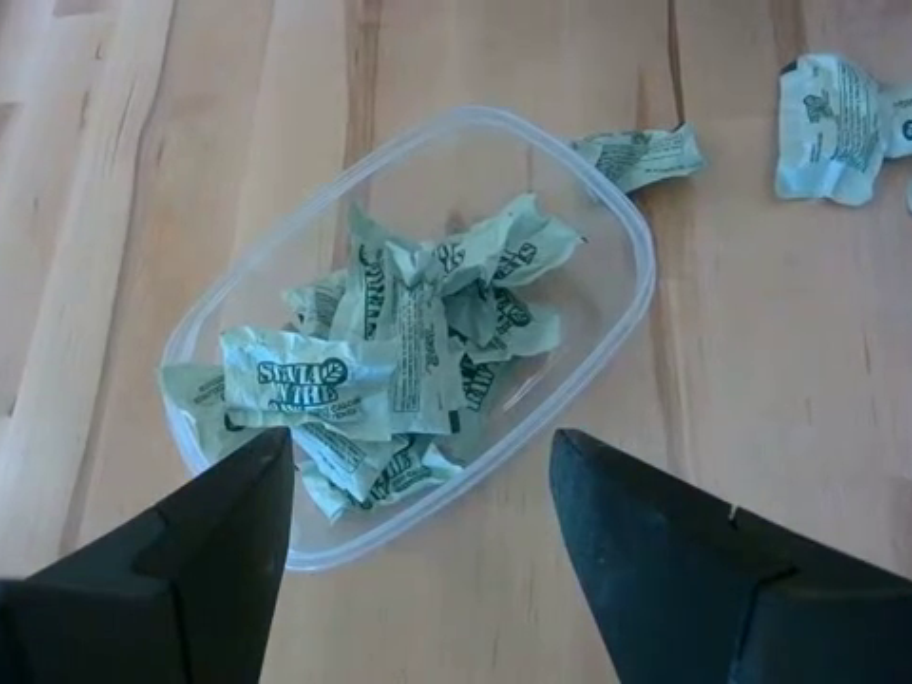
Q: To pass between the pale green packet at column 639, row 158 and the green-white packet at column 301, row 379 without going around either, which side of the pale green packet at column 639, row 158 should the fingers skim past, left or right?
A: Left.
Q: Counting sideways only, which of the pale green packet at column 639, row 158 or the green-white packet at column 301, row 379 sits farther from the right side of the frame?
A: The green-white packet.
